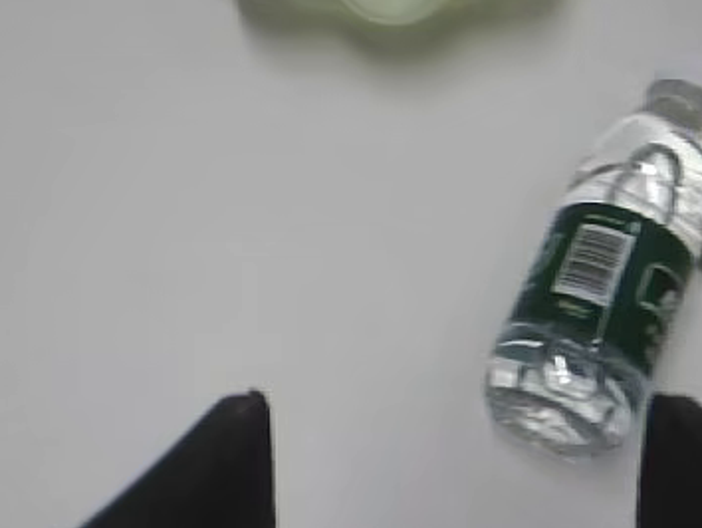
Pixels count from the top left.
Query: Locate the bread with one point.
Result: I can't tell, because I don't see any bread.
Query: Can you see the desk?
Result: Yes
